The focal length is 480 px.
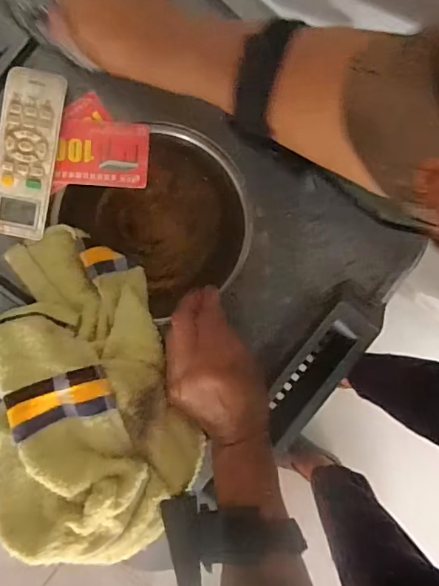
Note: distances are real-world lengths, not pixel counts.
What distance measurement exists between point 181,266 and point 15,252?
18.2 cm

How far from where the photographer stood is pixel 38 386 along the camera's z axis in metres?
0.370

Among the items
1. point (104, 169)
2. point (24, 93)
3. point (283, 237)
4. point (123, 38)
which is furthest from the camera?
point (283, 237)

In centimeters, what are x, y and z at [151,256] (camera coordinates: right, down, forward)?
(-7.3, -4.0, 50.8)

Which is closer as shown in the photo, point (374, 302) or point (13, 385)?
point (13, 385)

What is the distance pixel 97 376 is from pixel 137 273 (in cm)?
10.2

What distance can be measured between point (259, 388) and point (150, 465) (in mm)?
109

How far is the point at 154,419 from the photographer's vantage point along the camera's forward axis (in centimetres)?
40.8

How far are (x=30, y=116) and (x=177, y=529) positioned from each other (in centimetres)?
34.8

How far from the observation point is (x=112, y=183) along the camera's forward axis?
1.319 ft

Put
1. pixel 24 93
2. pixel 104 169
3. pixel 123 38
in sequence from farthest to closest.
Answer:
1. pixel 104 169
2. pixel 24 93
3. pixel 123 38

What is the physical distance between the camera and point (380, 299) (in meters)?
0.463

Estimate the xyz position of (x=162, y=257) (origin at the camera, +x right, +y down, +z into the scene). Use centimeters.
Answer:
(-6.3, -3.9, 51.1)

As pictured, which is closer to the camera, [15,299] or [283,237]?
[15,299]

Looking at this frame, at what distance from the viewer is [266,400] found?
42.9 cm

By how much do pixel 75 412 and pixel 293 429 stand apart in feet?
0.668

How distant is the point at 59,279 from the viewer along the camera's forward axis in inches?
16.00

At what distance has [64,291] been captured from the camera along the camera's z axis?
409 mm

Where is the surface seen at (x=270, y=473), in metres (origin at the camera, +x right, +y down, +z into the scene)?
(0.039, 0.143, 0.410)

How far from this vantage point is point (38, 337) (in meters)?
0.372

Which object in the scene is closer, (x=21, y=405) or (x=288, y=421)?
(x=21, y=405)

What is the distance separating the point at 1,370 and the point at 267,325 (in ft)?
0.749

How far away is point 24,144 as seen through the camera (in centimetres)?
36.6
